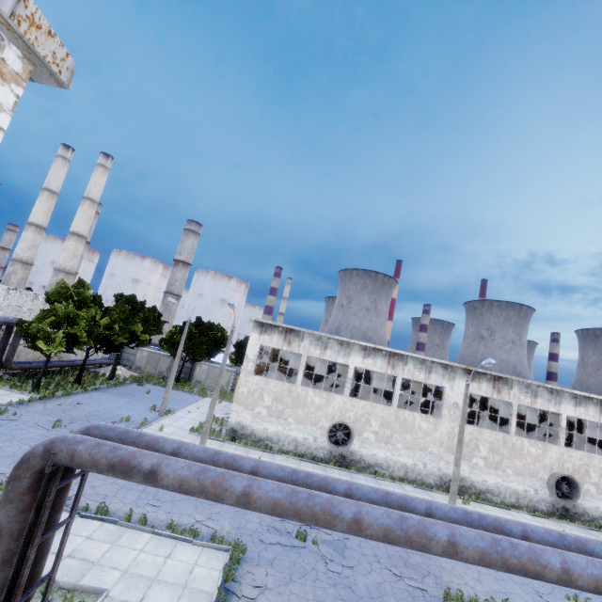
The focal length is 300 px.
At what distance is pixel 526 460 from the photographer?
959 inches

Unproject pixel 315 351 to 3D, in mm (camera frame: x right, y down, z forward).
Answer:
(1237, 4269, 25531)

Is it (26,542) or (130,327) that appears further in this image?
(130,327)

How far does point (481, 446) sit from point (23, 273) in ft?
212

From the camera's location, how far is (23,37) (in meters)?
3.65

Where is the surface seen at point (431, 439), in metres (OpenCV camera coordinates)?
(10.60, 11.29, 24.50)

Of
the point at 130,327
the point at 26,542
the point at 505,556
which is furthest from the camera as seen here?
the point at 130,327

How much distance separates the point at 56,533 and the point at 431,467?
78.6 feet

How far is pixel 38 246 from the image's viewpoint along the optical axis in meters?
48.9

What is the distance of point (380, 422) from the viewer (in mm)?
24656

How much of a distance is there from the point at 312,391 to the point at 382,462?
7.80 metres

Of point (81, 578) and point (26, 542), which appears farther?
point (81, 578)

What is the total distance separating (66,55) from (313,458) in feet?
84.5

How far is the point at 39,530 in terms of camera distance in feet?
19.4

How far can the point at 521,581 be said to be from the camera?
14203 mm

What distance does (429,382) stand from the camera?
995 inches

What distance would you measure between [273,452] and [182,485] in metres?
19.4

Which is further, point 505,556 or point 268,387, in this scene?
point 268,387

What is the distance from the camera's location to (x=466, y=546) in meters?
5.79

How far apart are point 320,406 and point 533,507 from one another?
18.5 m

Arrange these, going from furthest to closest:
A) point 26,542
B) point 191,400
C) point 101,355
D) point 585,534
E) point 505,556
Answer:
1. point 101,355
2. point 191,400
3. point 585,534
4. point 26,542
5. point 505,556

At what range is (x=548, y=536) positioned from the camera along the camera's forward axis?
6.84 metres

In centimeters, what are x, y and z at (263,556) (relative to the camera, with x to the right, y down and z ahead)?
(-147, 1012, 1193)
